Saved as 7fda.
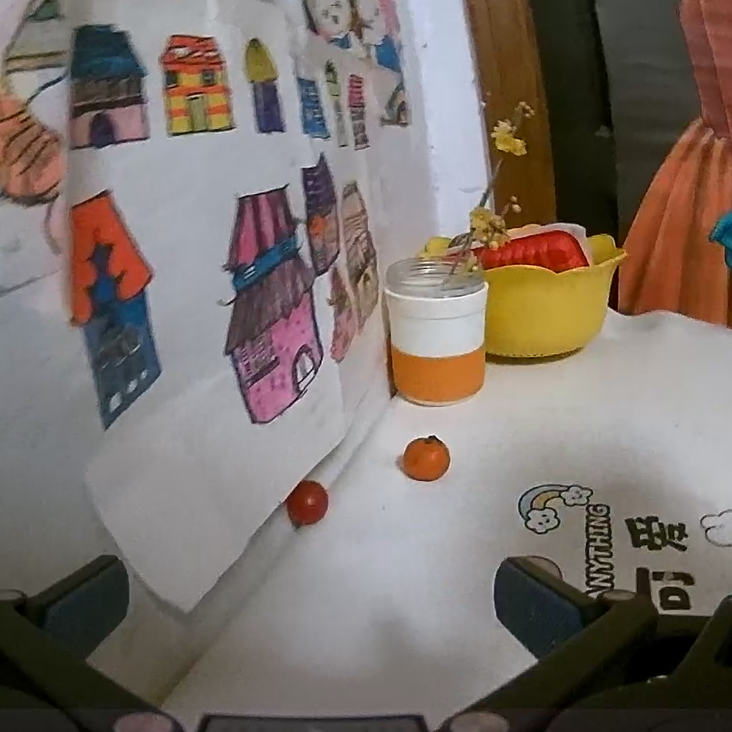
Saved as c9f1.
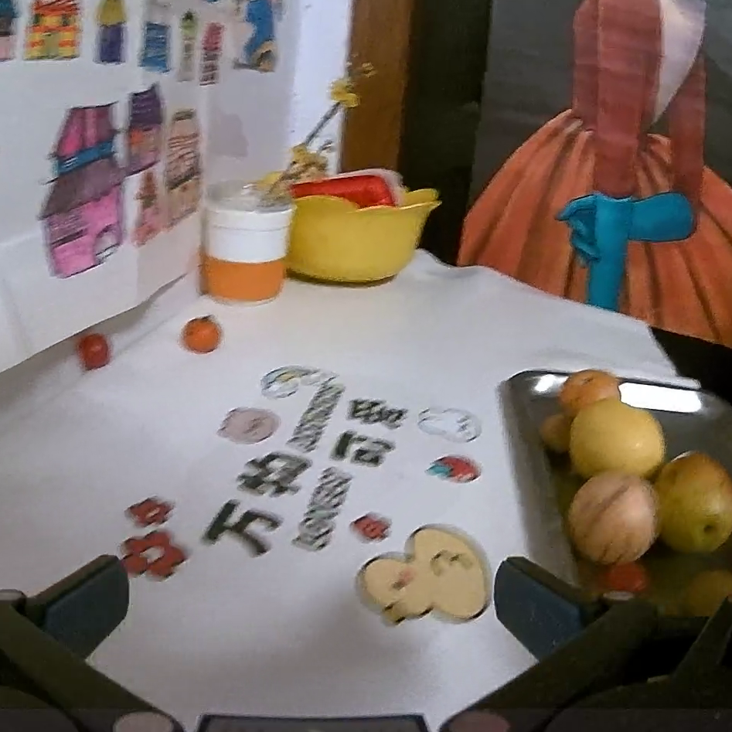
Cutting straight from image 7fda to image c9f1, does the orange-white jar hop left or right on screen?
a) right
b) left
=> b)
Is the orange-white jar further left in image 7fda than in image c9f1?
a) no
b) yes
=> a)
